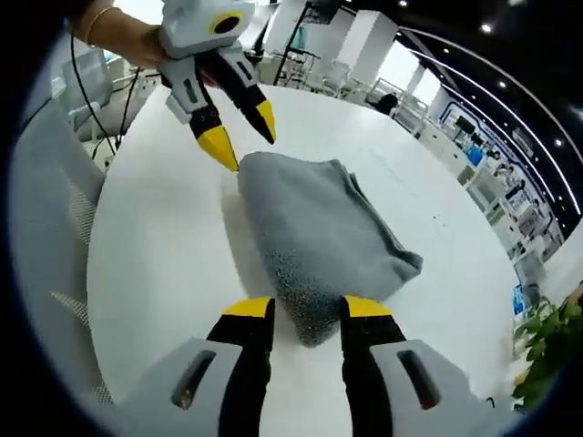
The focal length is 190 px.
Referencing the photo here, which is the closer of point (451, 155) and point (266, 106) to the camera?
point (266, 106)

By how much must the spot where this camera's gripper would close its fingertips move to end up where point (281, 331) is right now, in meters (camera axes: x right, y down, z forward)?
(-0.029, 0.049, 0.018)

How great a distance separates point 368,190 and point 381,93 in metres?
2.964

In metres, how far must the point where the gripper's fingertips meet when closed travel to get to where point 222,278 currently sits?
0.091

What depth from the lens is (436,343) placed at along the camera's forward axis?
16.8 centimetres

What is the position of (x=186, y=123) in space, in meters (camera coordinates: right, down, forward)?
(-0.102, -0.080, 0.135)

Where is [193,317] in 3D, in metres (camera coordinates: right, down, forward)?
(-0.092, 0.089, 0.128)

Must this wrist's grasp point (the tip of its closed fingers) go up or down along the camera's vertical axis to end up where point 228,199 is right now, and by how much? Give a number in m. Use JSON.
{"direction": "up", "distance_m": 0.071}

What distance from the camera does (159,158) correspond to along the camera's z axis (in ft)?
0.734

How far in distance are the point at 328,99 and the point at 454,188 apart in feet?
2.090

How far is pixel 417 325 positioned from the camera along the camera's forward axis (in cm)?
18.3

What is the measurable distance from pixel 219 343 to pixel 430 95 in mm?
7085

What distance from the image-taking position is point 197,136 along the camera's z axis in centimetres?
14.1

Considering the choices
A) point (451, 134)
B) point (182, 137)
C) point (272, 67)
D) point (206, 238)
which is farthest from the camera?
point (451, 134)

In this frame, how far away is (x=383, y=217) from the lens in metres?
0.294

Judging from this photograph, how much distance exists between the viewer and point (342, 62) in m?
2.579

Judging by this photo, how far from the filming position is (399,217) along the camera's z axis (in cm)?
31.2

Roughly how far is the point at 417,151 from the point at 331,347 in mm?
805

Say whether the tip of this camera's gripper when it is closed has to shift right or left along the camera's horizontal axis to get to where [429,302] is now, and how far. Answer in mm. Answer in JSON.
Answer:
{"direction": "right", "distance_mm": 171}

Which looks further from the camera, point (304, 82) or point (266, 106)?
point (304, 82)

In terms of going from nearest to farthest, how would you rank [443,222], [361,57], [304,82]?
[443,222] < [304,82] < [361,57]

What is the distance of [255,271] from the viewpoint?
0.176 m

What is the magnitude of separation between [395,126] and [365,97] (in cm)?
213.8

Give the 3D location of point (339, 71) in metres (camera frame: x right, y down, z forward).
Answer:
(0.643, -2.437, 2.623)

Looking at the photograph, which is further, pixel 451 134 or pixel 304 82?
pixel 451 134

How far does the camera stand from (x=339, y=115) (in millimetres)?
590

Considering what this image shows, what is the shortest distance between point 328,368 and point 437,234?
0.336 meters
